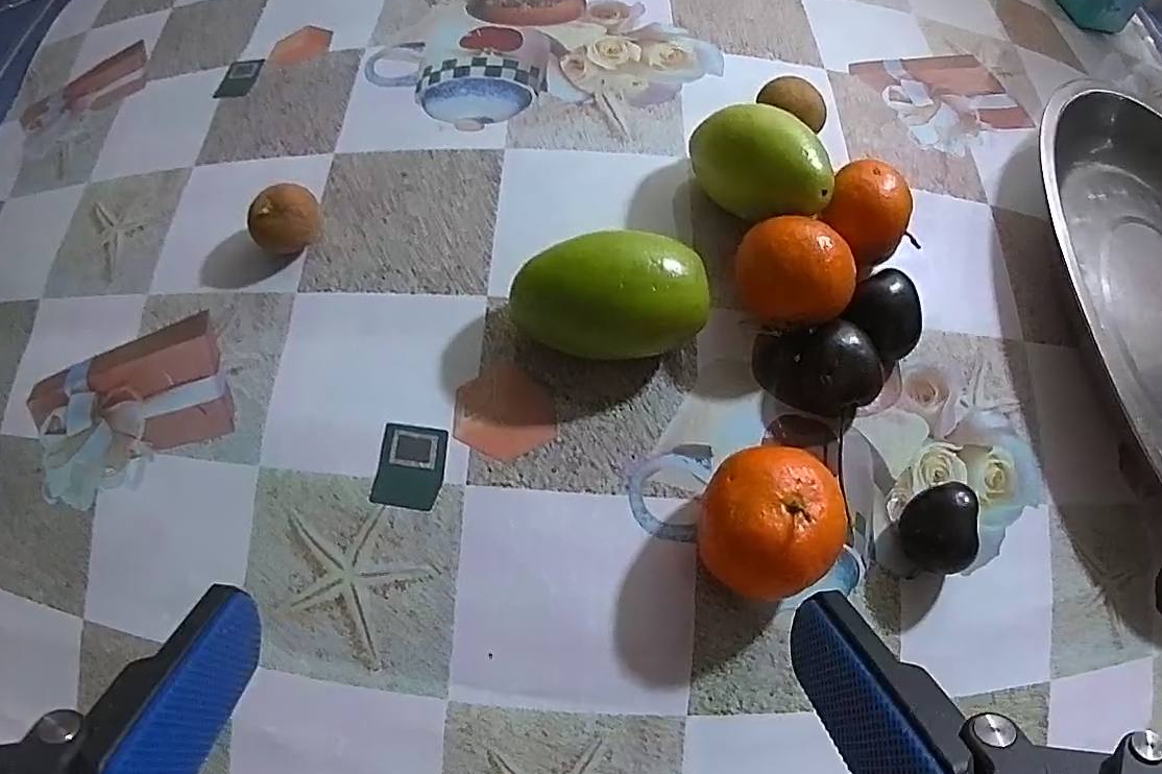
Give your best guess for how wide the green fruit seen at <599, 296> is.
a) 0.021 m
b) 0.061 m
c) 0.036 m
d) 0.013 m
c
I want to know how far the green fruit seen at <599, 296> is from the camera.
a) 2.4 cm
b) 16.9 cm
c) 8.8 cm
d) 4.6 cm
b
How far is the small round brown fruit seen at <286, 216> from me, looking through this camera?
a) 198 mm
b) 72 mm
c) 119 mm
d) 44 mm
a
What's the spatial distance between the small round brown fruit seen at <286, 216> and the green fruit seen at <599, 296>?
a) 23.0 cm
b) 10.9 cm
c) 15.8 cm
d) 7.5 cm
b
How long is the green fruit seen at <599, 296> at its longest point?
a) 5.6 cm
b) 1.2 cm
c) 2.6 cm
a
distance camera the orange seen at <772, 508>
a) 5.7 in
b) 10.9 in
a
